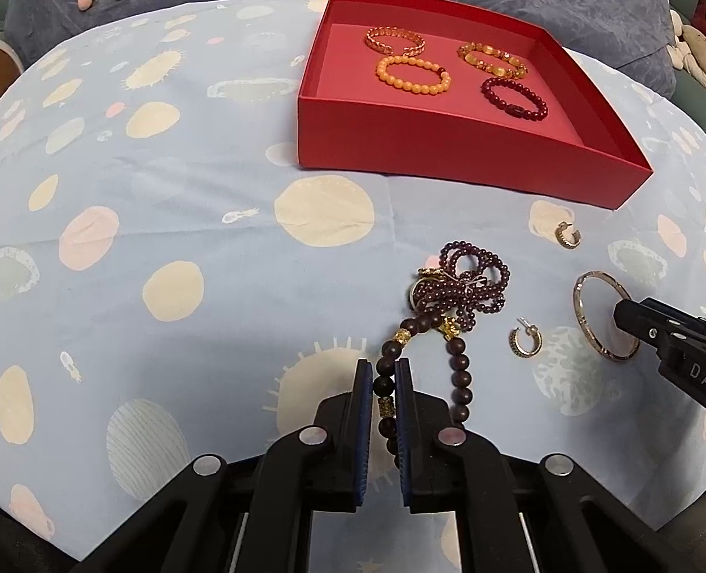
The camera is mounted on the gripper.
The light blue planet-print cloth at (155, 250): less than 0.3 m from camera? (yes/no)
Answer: Yes.
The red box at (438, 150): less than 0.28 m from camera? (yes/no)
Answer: Yes.
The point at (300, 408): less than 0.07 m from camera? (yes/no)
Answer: No.
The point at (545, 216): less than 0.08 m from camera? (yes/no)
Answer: No.
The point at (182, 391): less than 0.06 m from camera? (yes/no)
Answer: No.
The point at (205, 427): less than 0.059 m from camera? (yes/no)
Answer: No.
